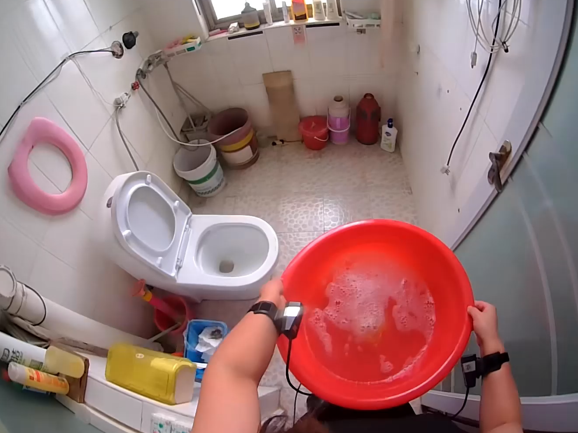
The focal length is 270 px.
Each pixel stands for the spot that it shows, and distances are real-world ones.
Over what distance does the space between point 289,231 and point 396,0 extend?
151.7 centimetres

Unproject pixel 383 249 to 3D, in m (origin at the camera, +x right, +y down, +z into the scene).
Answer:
(0.270, 0.095, 0.726)

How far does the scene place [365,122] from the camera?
177.1 cm

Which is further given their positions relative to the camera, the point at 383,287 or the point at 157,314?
the point at 157,314

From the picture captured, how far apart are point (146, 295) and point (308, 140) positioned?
150.0 centimetres

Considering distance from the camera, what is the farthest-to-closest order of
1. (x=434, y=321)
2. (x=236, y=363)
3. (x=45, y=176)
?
(x=45, y=176)
(x=434, y=321)
(x=236, y=363)

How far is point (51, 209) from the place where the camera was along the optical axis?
0.743m

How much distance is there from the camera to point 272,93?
1768 millimetres

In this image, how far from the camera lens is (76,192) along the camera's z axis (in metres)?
0.870

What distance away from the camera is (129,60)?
117.1 cm

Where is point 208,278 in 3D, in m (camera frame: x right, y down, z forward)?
(-0.372, 0.292, 1.198)

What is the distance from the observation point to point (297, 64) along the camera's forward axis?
5.231 ft

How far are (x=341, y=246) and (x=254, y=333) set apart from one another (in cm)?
41.0

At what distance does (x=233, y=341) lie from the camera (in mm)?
364

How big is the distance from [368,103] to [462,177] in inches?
38.62

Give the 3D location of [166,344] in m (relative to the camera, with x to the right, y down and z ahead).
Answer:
(-0.734, 0.797, 1.389)

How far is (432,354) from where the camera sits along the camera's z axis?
0.524 metres

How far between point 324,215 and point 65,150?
1.452 m

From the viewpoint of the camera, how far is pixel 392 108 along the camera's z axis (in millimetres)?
1693

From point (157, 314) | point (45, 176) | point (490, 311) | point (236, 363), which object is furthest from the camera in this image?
point (157, 314)

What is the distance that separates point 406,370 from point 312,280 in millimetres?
367

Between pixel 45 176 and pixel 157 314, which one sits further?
pixel 157 314

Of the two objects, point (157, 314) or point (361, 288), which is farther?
point (157, 314)
